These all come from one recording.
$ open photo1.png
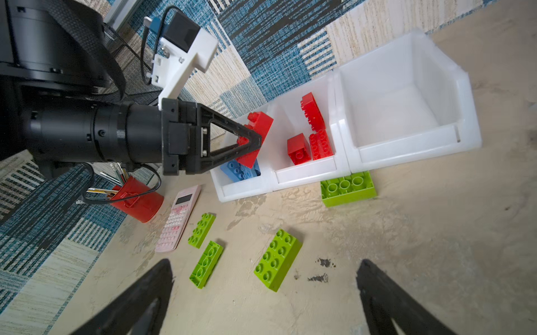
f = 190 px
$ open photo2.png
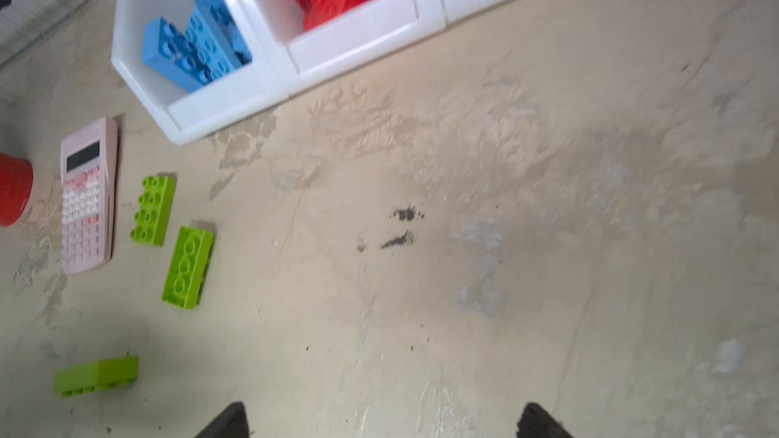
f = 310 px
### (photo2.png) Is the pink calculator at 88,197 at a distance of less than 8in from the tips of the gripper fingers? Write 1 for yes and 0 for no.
0

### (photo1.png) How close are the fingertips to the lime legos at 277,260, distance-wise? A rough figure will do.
6in

